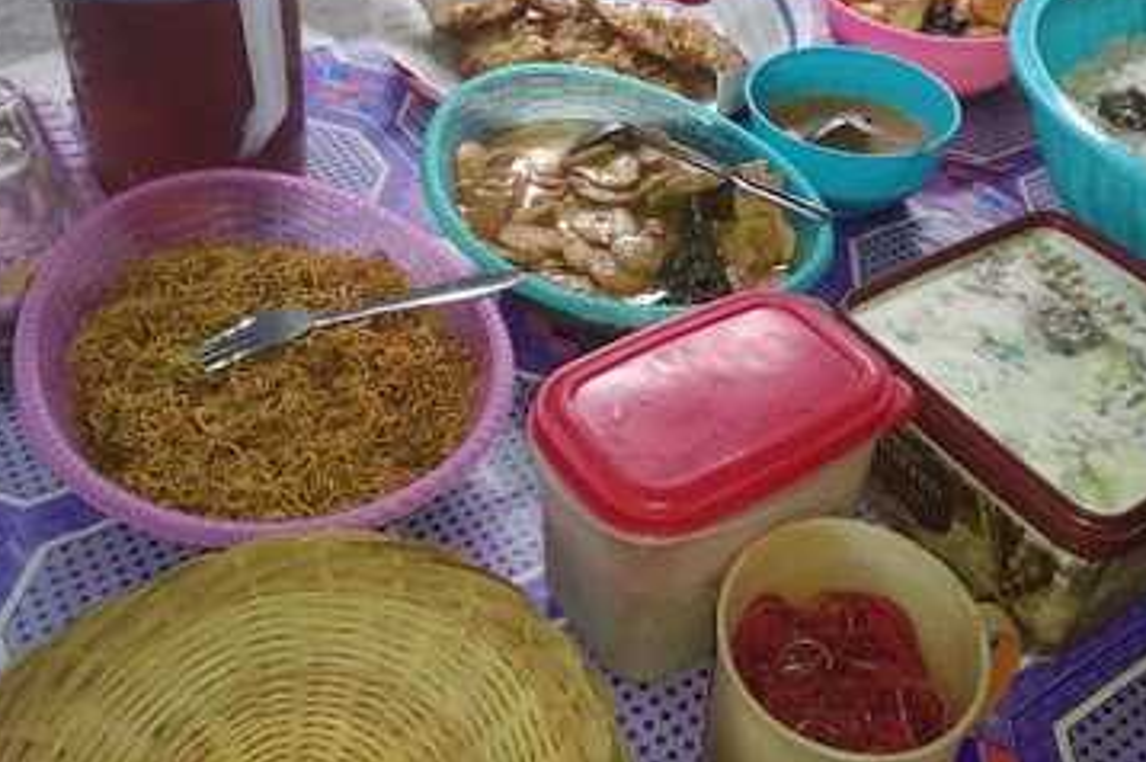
How far away does the fried food item seen at (270, 398) sit from the point where this was shot? 735 mm
Could you tell me how far apart the fried food item seen at (270, 398) and the pink plastic bowl seen at (232, 222) really are? 139 mm
How far does the camera sit from the teal bowl of curry seen at (609, 196)? 912 mm
In three-dimensional space, how far apart are pixel (1048, 523) and the blue plastic basket seen at (593, 107)? 417 mm
the depth at the pink plastic bowl seen at (232, 222)? 840 mm
Depth estimate for the blue plastic basket seen at (593, 107), please. 982 mm
Depth comparison between pixel (1048, 523) and pixel (862, 110): which is farther? pixel (862, 110)
I want to know how far pixel (1137, 126) is from the camera. 931 mm
